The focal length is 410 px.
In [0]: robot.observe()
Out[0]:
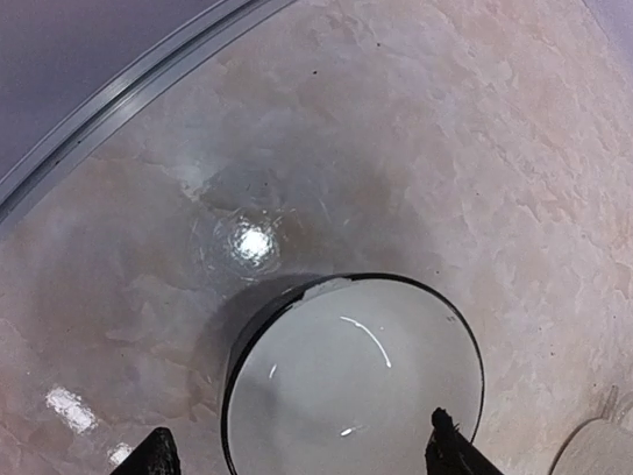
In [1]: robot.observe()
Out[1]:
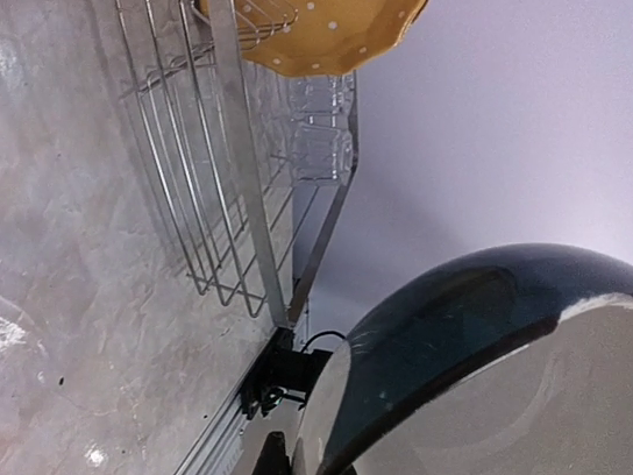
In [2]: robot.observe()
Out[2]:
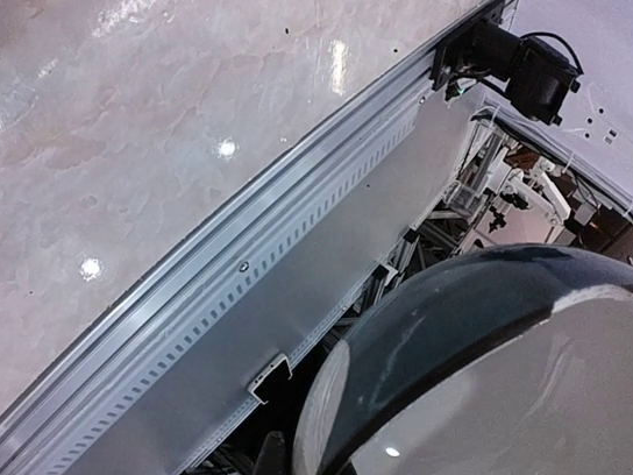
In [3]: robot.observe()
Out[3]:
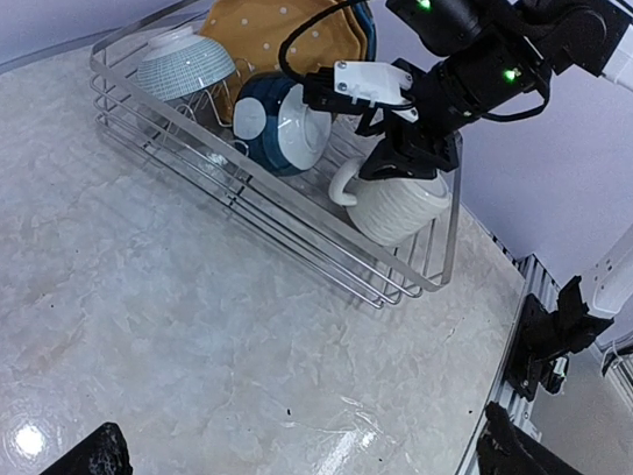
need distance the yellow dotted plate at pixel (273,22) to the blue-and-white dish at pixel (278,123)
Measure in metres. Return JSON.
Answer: {"value_m": 0.149}
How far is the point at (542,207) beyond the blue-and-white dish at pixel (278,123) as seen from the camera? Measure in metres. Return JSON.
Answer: {"value_m": 0.313}
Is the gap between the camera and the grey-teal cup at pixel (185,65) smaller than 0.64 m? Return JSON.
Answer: {"value": true}
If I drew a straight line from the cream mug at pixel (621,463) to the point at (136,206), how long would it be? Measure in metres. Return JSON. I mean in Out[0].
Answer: {"value_m": 0.364}
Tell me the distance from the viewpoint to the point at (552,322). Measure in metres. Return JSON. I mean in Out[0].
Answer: {"value_m": 0.263}
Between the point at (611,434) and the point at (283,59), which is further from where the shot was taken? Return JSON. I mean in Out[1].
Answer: {"value": "point at (283,59)"}
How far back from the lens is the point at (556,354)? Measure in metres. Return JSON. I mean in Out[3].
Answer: {"value_m": 0.521}
